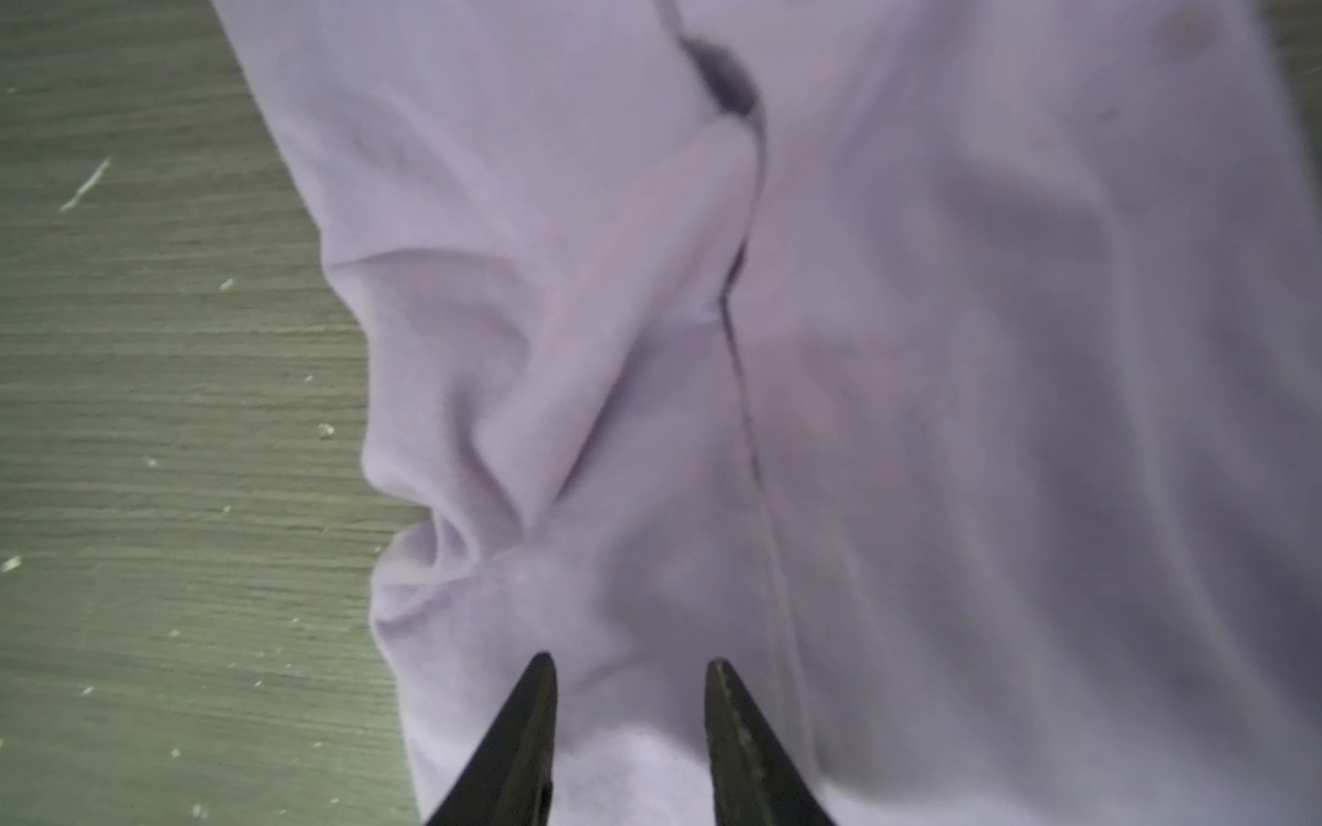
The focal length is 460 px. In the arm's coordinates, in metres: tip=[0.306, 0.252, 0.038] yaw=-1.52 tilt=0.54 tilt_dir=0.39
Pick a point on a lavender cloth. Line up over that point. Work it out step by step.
Lavender cloth: pixel (998, 445)
Where the gripper would land: (647, 632)
Error right in the image ≈ 0.082 m
Error up in the image ≈ 0.044 m
Image right, in the arm's axes = (cos(yaw), sin(yaw)) = (cos(-1.52), sin(-1.52)) = (0.051, -0.999)
Image up, in the arm's axes = (-sin(yaw), cos(yaw)) = (0.999, 0.051)
Move = error right × image right + error up × image up = 0.082 × (0.051, -0.999) + 0.044 × (0.999, 0.051) = (0.048, -0.080) m
Goal = tip + move = (0.306, 0.252) + (0.048, -0.080) = (0.354, 0.172) m
Length of the move = √(0.048² + (-0.080)²) = 0.093 m
Lined up already (within 0.02 m)? 0.093 ≥ 0.02, so no
